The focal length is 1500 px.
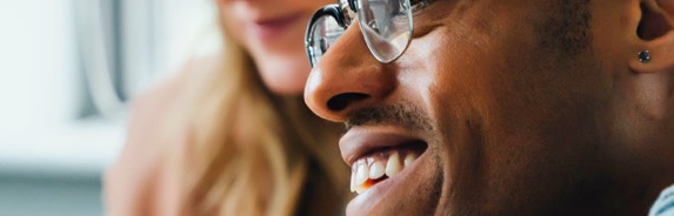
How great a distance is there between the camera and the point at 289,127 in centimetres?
155

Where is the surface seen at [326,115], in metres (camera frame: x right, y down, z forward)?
(-0.01, 0.00, 0.83)

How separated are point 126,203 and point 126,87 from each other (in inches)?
24.3

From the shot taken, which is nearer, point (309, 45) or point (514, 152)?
point (514, 152)

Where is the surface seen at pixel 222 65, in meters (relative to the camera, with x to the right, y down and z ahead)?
(-0.12, -0.05, 1.58)

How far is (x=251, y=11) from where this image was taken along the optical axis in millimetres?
1408

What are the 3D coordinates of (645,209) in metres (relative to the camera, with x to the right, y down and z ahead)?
(0.15, 0.05, 0.76)

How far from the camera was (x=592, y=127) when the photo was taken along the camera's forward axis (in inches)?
29.4

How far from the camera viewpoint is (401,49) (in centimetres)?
79

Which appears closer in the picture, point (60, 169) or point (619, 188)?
point (619, 188)

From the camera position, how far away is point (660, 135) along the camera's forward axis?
0.75 m

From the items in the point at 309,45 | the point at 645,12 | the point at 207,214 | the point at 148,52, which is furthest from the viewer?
the point at 148,52

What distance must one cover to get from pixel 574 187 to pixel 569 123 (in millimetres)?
33

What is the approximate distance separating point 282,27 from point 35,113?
0.80 m

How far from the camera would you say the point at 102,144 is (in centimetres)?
196

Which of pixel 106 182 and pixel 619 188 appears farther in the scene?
pixel 106 182

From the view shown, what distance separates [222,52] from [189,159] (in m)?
0.12

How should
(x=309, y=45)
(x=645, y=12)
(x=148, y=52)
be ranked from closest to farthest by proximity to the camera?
1. (x=645, y=12)
2. (x=309, y=45)
3. (x=148, y=52)

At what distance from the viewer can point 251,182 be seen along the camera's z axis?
1.53 meters

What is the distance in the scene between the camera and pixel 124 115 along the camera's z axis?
2.18 m

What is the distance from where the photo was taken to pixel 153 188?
5.27 ft

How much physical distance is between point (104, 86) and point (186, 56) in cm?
46
